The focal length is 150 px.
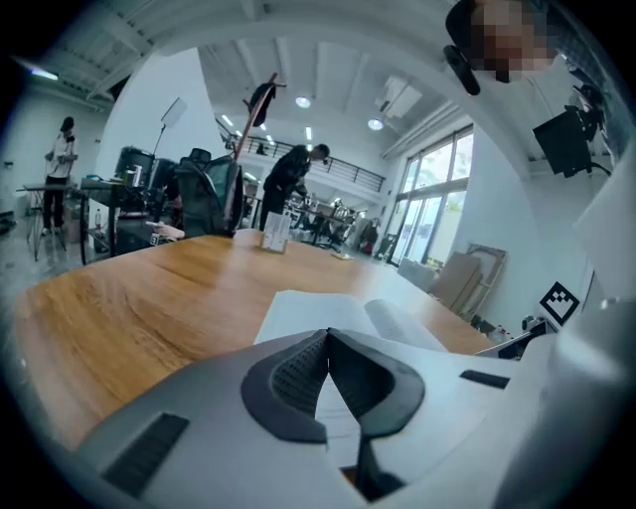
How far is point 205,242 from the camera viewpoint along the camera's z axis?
0.402m

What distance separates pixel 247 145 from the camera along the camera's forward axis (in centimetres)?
497.6

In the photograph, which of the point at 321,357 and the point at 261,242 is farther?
the point at 261,242

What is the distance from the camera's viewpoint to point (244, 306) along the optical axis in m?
0.208

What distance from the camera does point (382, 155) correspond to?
515.3cm

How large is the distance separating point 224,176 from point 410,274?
316.0 centimetres

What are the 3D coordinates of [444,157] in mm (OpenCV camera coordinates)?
(3302, -2604, 2970)

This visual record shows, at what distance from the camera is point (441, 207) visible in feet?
9.847

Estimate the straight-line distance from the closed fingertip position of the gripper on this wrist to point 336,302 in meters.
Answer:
0.202

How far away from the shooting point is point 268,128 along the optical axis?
4.627m

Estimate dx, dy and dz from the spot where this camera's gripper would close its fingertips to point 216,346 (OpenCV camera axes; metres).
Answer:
(-0.122, 0.047, 0.016)

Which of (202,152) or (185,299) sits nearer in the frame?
(185,299)

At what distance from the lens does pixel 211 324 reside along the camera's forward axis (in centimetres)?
15.0

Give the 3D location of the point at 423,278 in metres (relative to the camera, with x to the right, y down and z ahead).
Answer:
(1.783, 0.447, 2.338)

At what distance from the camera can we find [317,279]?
41.4 cm

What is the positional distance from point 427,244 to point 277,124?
6.435 m

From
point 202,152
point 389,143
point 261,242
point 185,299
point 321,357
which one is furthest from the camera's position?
point 389,143

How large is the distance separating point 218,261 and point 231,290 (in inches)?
5.13

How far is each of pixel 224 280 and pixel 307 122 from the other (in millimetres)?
6473

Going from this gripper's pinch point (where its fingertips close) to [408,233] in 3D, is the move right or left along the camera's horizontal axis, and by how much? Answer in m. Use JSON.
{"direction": "right", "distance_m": 2.546}

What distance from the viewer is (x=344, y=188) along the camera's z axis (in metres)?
5.722

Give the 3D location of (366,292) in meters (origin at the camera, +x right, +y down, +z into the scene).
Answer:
(0.130, 0.117, 0.429)

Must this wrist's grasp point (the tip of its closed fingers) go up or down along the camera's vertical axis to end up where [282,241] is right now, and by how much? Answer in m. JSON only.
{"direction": "up", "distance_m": 0.101}

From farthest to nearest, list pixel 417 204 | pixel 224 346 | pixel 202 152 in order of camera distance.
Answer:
pixel 417 204 → pixel 202 152 → pixel 224 346

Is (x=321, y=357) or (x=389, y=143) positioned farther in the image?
(x=389, y=143)

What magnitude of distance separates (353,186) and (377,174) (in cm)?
112.4

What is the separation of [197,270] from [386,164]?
6880mm
